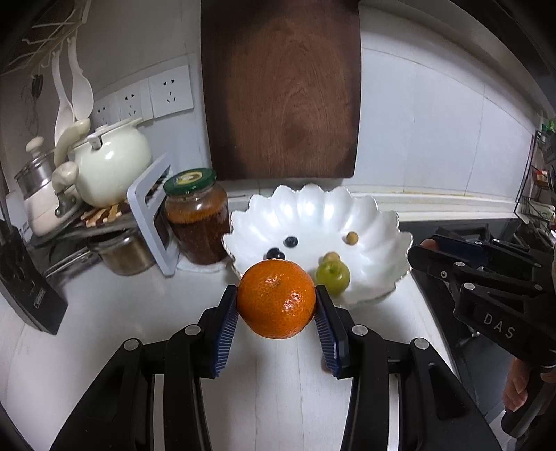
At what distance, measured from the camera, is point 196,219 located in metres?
0.285

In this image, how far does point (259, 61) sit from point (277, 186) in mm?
252

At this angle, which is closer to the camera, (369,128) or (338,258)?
(338,258)

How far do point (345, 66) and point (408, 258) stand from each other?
0.322m

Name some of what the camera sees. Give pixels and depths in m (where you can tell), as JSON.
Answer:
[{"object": "green-lidded jar", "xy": [196, 215], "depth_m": 0.285}, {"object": "wooden cutting board", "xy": [281, 87], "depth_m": 0.288}, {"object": "blueberry", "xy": [291, 242], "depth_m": 0.360}, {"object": "counter", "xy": [87, 347]}, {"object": "white scalloped bowl", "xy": [389, 239], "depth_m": 0.323}, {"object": "green apple", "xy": [334, 276], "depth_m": 0.260}]

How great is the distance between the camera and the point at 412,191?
0.442 meters

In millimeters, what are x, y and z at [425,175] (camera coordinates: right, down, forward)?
(366, -146, 414)

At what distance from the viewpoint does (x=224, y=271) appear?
34.2cm

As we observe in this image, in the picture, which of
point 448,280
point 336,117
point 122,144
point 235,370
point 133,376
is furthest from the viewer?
point 336,117

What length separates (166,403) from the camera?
3.9 cm

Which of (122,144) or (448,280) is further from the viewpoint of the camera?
(122,144)

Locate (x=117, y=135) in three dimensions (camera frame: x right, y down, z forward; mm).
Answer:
(-241, -153, 234)

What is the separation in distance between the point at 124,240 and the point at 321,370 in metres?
0.338

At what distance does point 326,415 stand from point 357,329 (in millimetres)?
181

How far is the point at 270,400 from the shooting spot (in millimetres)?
183

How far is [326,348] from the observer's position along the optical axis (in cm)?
7.6

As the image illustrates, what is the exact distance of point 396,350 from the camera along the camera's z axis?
62 mm

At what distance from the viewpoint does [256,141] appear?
0.347 meters
